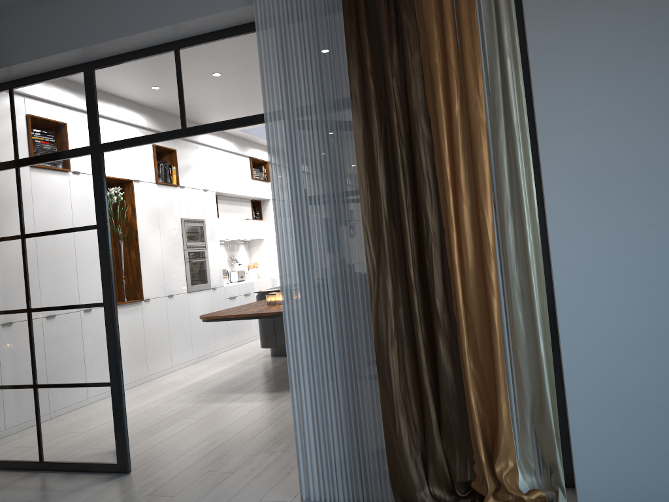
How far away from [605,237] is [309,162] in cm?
149

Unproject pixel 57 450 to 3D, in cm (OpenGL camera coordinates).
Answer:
(-188, -146, -393)

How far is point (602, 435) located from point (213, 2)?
9.90 ft

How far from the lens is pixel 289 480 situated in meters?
3.36

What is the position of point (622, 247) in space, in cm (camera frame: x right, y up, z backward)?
(131, -5, -263)

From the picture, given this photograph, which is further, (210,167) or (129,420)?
(210,167)

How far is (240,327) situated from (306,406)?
6135mm

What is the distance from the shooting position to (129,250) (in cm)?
689

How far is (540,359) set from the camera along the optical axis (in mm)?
2598

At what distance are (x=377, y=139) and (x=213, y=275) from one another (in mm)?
6041

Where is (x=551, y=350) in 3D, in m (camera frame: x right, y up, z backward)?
(0.99, -0.52, -2.65)

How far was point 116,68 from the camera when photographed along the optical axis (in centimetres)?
377

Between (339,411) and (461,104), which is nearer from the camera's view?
(461,104)

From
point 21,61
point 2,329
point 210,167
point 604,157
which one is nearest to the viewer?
point 604,157

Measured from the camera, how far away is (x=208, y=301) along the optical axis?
8.26 metres

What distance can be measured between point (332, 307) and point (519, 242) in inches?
38.9

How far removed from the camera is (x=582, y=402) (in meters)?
2.69

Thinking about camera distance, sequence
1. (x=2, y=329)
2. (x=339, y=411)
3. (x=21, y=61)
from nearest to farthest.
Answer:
(x=339, y=411), (x=21, y=61), (x=2, y=329)

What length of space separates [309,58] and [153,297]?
190 inches

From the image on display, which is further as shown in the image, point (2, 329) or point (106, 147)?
point (2, 329)

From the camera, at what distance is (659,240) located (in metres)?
2.58

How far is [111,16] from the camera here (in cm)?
352

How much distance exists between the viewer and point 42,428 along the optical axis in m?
3.97
